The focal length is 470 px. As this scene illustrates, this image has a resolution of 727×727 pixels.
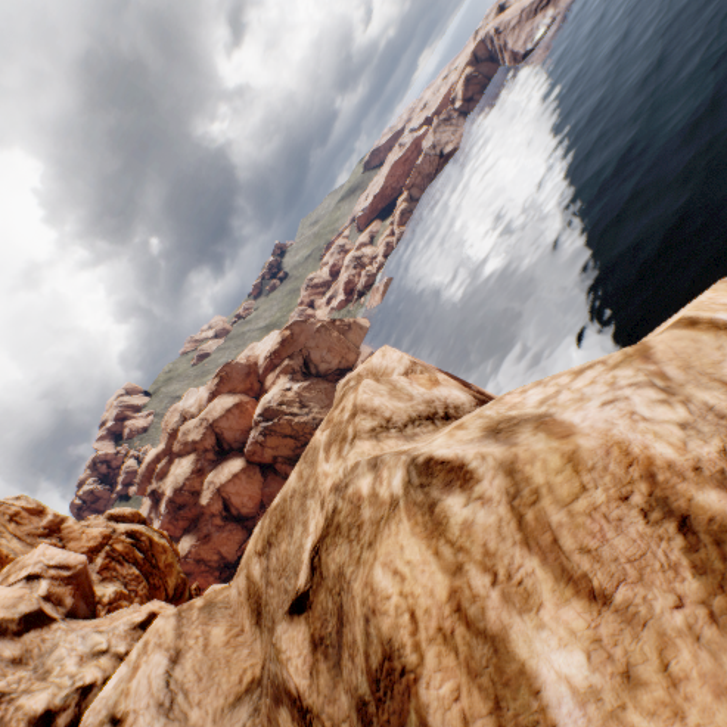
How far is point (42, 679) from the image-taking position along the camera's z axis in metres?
6.68

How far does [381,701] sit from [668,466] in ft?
5.49

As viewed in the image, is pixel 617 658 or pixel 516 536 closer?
pixel 617 658

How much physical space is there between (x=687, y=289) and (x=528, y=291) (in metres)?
23.5

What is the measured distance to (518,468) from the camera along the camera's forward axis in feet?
6.77

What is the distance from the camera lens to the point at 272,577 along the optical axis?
4.81m

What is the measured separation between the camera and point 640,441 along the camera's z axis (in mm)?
1822

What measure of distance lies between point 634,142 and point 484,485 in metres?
71.9

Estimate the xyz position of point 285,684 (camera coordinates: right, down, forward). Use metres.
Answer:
(-0.54, 2.20, 3.09)

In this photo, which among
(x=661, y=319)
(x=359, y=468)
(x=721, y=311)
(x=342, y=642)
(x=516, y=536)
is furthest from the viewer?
(x=661, y=319)

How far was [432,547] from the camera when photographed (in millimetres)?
2195

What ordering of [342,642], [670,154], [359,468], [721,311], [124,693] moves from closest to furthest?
[721,311] → [342,642] → [359,468] → [124,693] → [670,154]

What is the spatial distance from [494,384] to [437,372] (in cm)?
5550

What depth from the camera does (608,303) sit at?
4833 centimetres

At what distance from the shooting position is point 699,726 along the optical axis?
134cm

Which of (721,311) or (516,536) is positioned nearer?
(516,536)

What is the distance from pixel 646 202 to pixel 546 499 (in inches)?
2370

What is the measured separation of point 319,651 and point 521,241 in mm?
77122

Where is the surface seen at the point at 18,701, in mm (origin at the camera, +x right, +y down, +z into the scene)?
(-4669, 4576, 5921)

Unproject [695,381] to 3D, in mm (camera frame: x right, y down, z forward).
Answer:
(1360, 80, 2015)

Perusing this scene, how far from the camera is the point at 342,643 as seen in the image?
268cm

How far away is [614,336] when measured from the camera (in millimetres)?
44963

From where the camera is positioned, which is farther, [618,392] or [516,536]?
[618,392]
